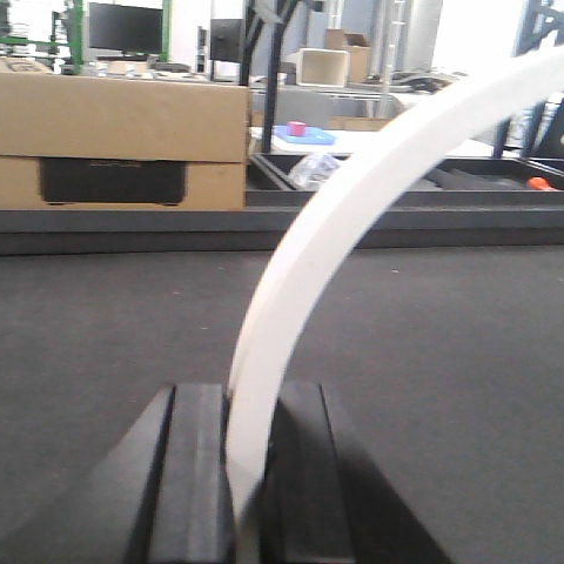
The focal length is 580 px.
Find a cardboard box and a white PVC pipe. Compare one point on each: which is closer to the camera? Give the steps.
Cardboard box: pixel (52, 141), depth ≈ 91.6 cm
White PVC pipe: pixel (362, 188), depth ≈ 9.3 cm
Compare the depths: 9.3 < 91.6
Answer: white PVC pipe
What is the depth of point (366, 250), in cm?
107.9
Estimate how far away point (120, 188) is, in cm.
96.5
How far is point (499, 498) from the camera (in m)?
0.520
